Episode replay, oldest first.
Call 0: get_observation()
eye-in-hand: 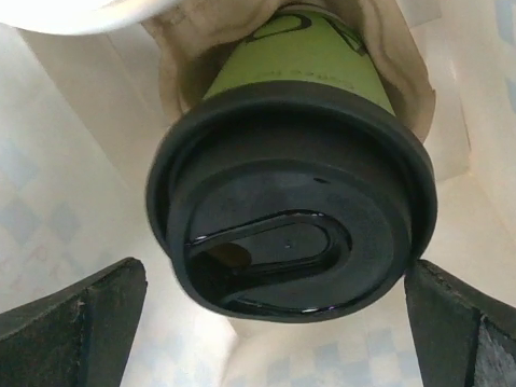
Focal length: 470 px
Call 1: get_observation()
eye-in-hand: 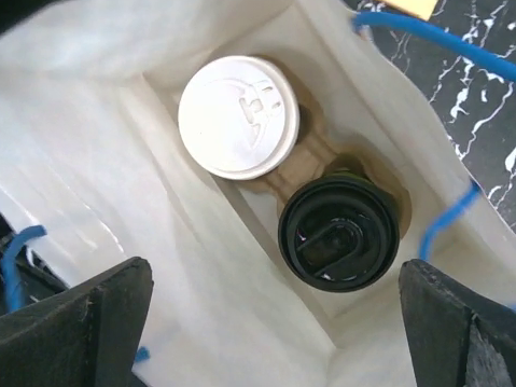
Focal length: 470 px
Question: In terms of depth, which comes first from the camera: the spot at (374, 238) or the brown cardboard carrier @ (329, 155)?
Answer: The spot at (374, 238).

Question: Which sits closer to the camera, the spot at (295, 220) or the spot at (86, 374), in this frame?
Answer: The spot at (86, 374).

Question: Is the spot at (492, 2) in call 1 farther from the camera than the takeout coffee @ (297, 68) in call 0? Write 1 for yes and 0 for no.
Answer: 1

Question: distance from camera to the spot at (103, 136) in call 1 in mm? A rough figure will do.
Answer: 310 millimetres.

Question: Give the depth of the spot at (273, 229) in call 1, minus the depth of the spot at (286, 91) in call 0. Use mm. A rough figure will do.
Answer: 317 millimetres.

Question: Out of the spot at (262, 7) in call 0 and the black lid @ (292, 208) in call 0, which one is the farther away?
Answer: The spot at (262, 7) in call 0.

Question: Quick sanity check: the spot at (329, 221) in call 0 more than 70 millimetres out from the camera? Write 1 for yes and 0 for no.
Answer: 1

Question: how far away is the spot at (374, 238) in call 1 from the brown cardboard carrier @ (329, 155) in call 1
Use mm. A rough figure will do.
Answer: 111 millimetres.

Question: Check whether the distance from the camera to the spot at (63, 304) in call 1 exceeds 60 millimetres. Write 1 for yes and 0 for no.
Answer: 1

